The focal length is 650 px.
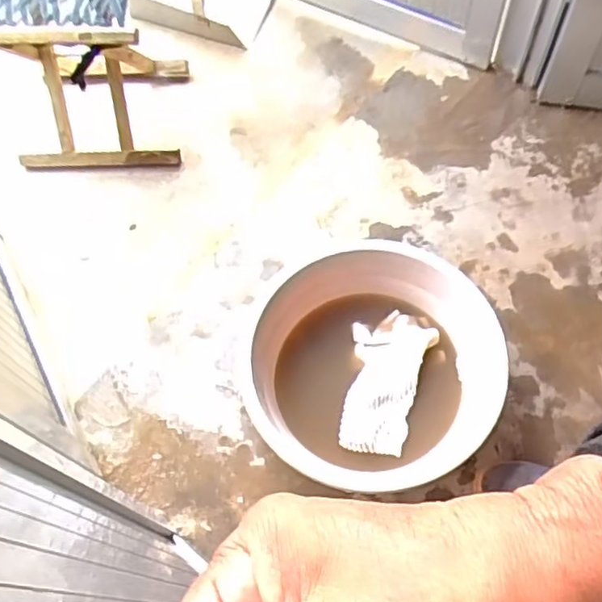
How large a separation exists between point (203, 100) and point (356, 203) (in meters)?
0.39

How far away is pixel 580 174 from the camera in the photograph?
1.20m

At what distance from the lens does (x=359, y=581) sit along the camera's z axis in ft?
0.46

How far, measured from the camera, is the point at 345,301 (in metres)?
1.05

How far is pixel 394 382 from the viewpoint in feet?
3.20

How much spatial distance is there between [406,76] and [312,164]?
0.29 meters

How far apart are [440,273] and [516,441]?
0.28 meters

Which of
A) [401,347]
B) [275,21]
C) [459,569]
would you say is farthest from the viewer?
[275,21]

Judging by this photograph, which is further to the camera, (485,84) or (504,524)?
(485,84)

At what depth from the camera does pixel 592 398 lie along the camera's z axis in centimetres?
98.4

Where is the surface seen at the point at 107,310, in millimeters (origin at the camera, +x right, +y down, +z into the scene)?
(-335, 18, 1131)

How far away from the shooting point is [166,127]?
127.7 cm

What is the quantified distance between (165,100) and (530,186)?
0.73m

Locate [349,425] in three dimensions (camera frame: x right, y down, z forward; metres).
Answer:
(0.072, 0.187, 0.950)

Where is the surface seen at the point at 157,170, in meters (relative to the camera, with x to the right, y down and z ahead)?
(-0.273, -0.246, 1.262)

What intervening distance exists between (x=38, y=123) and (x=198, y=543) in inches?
32.51

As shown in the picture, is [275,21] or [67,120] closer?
[67,120]

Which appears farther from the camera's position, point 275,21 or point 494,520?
point 275,21

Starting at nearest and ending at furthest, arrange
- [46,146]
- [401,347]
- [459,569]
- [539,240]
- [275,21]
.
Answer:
[459,569] → [401,347] → [539,240] → [46,146] → [275,21]

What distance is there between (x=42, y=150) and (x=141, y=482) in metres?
0.68

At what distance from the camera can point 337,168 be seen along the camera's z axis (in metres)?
1.22

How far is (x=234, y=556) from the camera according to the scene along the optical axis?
0.16 metres

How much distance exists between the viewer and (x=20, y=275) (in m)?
1.16
